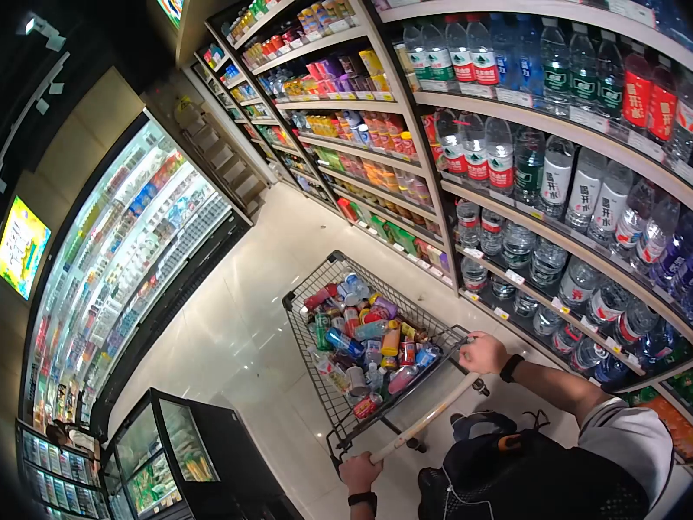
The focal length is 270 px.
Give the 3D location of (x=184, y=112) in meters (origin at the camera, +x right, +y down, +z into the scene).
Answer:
(-1.684, -1.505, 2.058)

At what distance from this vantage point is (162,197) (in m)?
2.056

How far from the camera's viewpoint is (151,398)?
1114 millimetres

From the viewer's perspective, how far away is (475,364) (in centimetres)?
50.7

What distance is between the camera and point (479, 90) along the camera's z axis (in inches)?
19.52

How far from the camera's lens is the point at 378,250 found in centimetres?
194.4

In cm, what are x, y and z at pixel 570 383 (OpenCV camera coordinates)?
(38.3, 21.6, 29.6)

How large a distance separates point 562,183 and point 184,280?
116.52 inches

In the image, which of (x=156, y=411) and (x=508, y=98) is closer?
(x=508, y=98)

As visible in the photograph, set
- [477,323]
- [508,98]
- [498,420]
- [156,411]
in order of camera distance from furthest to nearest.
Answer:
[477,323] > [156,411] > [498,420] > [508,98]

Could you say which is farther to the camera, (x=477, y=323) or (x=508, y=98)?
(x=477, y=323)

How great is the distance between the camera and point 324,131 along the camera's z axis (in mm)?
1341

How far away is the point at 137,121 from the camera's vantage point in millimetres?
1519

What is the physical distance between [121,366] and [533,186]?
4.045 meters

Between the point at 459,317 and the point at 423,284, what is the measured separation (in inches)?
14.04

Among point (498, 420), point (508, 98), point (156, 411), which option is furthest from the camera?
point (156, 411)

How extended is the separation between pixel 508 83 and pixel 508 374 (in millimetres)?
646

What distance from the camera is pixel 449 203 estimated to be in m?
1.011

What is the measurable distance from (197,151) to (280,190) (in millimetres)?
1064

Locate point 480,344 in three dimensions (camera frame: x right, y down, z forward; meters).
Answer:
(0.302, 0.193, 0.527)

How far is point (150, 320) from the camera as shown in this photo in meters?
2.365

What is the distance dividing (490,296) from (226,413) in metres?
1.952
